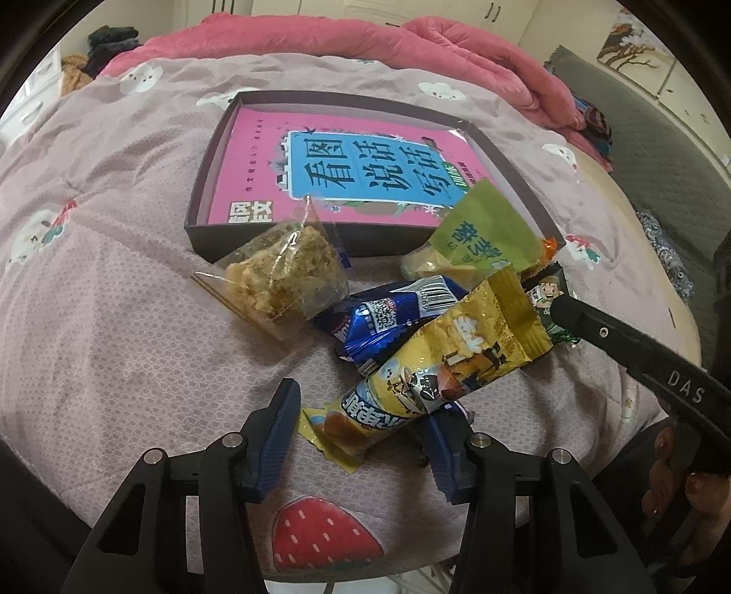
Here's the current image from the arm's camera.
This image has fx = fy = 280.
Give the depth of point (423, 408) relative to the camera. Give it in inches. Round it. I'd estimate 3in.
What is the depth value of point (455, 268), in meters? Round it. Its depth is about 0.14m.
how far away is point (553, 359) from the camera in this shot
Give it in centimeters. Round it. It's 17cm away.
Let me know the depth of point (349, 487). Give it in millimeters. Point (349, 487) sits about 117mm away.
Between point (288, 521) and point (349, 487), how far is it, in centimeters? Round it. Close to 4cm.
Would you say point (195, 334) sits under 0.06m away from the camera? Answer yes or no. No
